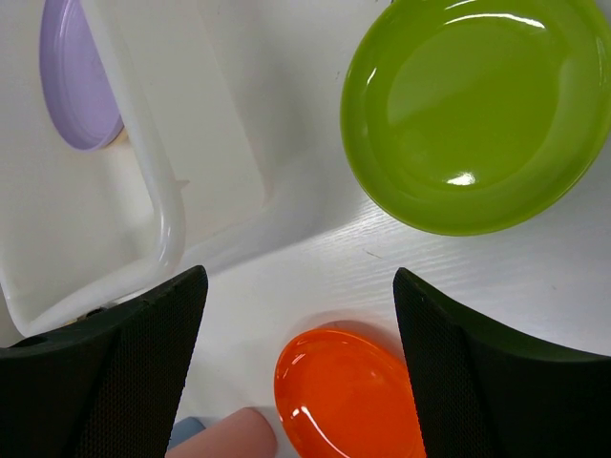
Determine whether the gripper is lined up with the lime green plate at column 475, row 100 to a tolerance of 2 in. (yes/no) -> no
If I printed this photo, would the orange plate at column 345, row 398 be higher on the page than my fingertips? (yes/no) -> no
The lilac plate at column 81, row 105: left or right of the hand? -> left
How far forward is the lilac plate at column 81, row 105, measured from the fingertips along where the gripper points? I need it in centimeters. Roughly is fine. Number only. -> 31
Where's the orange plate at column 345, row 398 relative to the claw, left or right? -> right
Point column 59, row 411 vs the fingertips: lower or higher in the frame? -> lower
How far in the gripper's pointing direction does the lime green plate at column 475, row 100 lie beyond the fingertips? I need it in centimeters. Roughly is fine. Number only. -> 12
